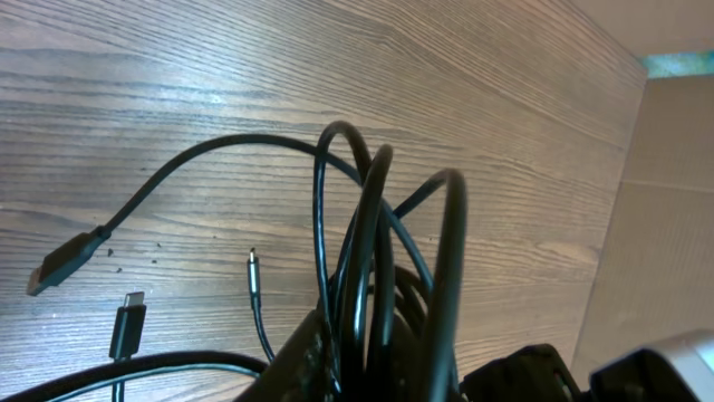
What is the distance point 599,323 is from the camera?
0.761 meters

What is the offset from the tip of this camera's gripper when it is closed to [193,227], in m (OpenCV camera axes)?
(-0.143, -0.011, 0.220)

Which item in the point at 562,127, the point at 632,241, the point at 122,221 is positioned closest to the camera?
the point at 122,221

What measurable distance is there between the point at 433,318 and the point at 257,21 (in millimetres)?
319

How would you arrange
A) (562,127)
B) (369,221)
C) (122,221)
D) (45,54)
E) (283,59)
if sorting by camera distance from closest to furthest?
(369,221)
(45,54)
(122,221)
(283,59)
(562,127)

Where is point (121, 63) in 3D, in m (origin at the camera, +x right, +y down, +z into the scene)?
(-0.175, -0.102, 0.265)

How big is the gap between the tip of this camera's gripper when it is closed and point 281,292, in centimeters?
29.5

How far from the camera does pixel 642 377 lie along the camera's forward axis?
0.119m

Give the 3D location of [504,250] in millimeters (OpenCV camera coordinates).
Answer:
(233, 78, 576)

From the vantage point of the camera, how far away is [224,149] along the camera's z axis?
317 mm

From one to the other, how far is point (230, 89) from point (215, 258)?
15.1 centimetres

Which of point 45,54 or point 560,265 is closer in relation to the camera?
point 45,54

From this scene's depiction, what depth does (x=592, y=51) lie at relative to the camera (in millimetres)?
606

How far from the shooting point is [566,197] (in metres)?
0.647

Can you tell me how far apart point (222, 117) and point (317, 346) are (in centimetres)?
27.7

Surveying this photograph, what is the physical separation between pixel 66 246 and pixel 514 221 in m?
0.559

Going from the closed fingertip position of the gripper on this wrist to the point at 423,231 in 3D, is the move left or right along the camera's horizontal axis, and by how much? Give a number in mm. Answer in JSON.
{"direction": "right", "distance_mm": 85}

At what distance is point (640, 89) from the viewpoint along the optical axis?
0.727 m

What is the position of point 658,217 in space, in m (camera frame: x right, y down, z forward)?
(0.586, 0.031, 0.699)

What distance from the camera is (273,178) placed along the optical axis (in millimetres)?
346

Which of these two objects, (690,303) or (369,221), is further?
(690,303)

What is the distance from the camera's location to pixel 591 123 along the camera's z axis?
649mm

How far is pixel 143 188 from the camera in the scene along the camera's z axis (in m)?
0.288

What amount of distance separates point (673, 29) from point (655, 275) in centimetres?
43.9

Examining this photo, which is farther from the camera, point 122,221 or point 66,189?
point 122,221

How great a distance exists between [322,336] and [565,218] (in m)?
0.693

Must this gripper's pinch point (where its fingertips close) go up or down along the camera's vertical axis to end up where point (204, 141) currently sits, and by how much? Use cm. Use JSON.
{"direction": "up", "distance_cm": 8.5}
